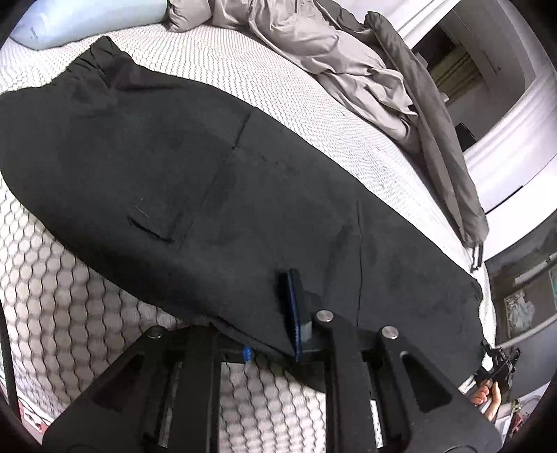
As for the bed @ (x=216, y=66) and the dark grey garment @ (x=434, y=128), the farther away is the dark grey garment.
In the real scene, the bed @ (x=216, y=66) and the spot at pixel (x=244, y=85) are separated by 6 centimeters, point to point.
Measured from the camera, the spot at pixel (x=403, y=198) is 41 centimeters away.
